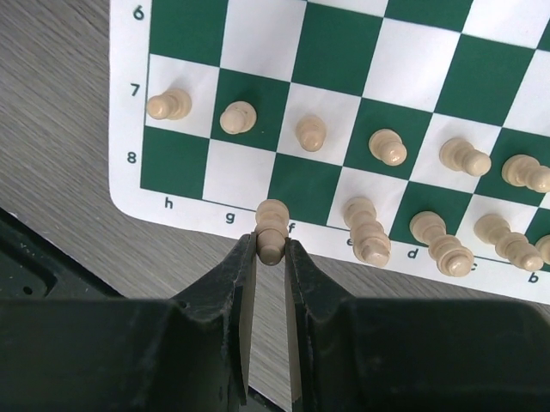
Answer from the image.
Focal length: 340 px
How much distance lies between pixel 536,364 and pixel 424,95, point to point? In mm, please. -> 161
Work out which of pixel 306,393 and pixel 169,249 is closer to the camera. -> pixel 306,393
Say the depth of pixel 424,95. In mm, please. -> 167
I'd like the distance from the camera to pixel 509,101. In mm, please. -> 165
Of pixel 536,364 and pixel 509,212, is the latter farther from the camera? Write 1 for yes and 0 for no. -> 1
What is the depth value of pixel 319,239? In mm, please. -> 200
